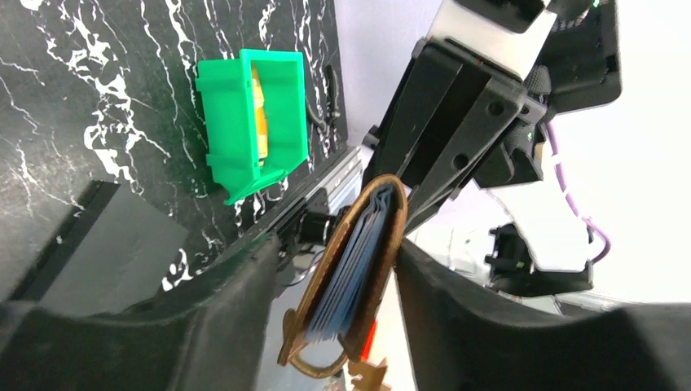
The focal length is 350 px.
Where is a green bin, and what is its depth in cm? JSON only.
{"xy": [224, 81], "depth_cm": 38.7}
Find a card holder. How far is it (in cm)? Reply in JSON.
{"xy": [334, 314], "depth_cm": 12.9}
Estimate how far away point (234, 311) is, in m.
0.092
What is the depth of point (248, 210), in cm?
52.6
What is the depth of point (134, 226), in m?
0.335
